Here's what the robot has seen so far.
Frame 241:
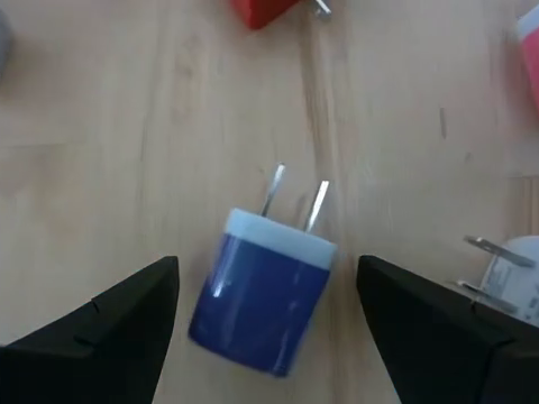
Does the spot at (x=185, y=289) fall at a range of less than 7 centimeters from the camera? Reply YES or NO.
NO
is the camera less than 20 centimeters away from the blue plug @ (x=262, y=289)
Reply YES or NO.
YES
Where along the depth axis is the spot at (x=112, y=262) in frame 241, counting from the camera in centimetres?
10.7 centimeters
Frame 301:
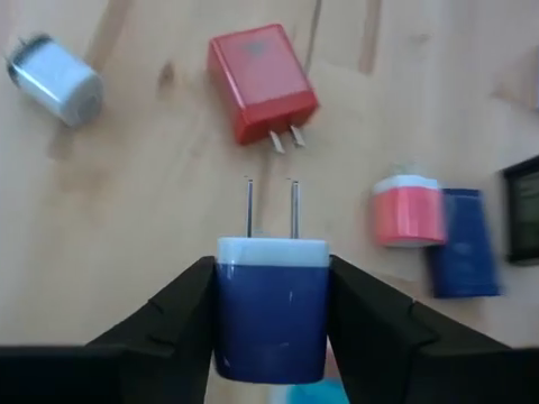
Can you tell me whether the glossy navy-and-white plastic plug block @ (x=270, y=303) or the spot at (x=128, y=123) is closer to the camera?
the glossy navy-and-white plastic plug block @ (x=270, y=303)
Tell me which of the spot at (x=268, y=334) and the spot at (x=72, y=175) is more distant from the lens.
the spot at (x=72, y=175)
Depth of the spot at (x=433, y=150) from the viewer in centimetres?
23.8 centimeters
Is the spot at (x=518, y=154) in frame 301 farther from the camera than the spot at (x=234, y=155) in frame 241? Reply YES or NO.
YES
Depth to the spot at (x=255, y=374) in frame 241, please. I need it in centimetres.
10.6 centimeters
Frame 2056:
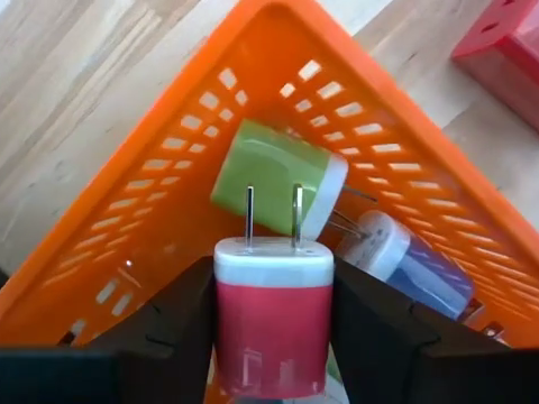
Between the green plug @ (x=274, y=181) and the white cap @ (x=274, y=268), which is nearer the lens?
the white cap
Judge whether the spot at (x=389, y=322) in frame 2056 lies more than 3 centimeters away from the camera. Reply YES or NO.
YES
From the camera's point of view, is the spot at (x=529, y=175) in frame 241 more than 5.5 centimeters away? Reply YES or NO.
YES
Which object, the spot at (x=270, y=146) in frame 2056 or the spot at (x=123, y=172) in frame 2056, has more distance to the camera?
the spot at (x=270, y=146) in frame 2056
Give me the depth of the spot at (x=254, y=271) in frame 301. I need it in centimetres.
8.2 centimeters
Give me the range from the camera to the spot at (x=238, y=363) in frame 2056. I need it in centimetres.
8.2 centimeters
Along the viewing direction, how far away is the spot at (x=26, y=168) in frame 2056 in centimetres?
12.8 centimeters
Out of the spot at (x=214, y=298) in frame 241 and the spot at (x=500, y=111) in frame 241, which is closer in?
the spot at (x=214, y=298) in frame 241
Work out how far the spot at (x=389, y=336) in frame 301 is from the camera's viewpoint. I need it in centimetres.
6.8 centimeters
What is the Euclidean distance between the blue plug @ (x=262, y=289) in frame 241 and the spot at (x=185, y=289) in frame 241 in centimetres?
3.6 centimeters
